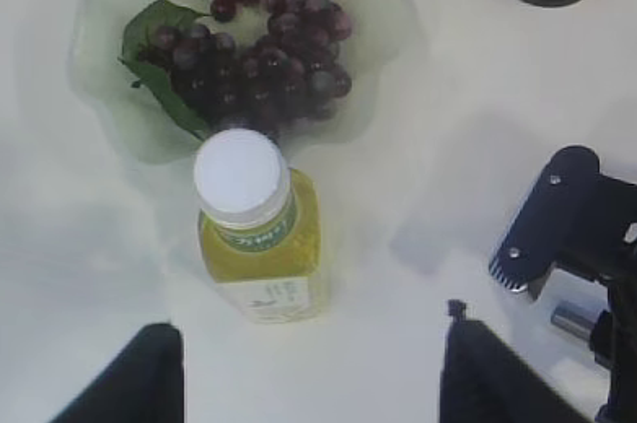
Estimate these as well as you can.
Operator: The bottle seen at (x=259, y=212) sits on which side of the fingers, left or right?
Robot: left
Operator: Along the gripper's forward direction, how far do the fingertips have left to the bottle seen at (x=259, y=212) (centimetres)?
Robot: 20.2 centimetres
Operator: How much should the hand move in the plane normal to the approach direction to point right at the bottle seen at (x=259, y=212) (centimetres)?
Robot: left 1.9 centimetres, down 6.3 centimetres
